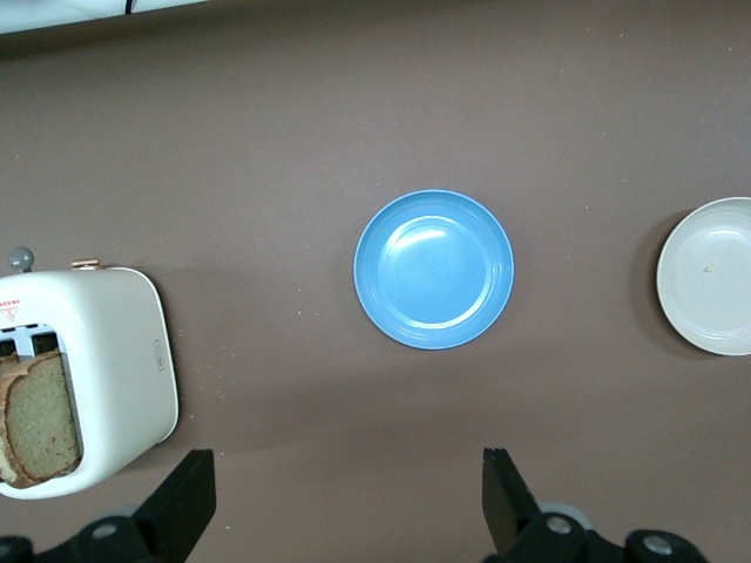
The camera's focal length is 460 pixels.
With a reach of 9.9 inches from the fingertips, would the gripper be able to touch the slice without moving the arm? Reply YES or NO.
NO
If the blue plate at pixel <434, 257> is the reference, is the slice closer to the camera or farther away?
closer
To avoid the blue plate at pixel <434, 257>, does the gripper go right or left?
left
